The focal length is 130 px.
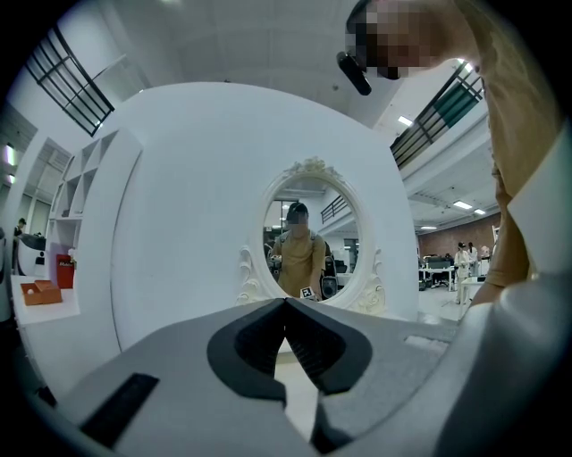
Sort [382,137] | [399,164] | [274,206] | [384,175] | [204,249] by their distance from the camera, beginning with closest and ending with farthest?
1. [204,249]
2. [274,206]
3. [384,175]
4. [382,137]
5. [399,164]

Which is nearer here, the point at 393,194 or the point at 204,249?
the point at 204,249

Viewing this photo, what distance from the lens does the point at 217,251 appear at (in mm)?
501

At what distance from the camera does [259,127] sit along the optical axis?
2.198ft

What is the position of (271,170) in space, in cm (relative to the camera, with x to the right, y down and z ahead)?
(-6.2, -27.9, 60.5)

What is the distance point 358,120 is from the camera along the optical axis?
3388 mm

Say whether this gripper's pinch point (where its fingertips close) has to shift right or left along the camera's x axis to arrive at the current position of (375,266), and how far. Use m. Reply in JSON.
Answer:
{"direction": "right", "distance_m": 0.411}

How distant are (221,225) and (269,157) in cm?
40.0

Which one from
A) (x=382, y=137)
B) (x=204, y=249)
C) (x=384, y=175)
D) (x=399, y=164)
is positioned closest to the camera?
(x=204, y=249)

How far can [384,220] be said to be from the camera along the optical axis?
0.63m

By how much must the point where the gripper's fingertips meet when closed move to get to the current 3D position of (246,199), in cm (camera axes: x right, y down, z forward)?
(-17.1, -18.5, 45.2)

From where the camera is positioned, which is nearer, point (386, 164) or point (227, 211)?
point (227, 211)

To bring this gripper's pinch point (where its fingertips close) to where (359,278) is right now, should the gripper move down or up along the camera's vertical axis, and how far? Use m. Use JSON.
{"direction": "down", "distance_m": 0.164}

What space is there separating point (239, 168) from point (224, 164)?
0.267ft

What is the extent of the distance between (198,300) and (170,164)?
28.14 inches

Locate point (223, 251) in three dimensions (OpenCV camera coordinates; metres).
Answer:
(-0.238, 0.084, 0.505)

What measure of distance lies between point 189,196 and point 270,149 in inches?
17.94

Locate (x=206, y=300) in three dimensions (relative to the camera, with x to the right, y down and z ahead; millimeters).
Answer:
(-308, 278, 455)

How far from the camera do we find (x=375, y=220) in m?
0.62

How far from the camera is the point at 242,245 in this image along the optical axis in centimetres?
52.0

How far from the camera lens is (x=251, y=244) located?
524mm

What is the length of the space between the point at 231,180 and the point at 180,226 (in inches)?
12.11

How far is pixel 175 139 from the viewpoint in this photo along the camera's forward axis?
2.009ft

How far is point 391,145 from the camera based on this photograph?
2.49m

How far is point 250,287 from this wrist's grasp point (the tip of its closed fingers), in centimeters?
43.3

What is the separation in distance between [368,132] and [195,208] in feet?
4.19
